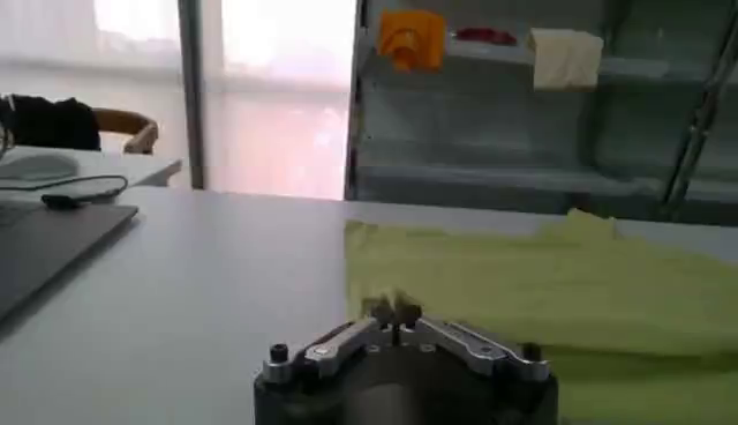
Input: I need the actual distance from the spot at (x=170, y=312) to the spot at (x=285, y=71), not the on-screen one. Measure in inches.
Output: 57.5
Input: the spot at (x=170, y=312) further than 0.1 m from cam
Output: yes
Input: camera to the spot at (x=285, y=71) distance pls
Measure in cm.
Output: 158.5
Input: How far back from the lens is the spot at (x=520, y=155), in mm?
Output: 1443
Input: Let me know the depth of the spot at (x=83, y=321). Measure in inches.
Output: 11.5
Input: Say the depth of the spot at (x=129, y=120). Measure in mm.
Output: 1493
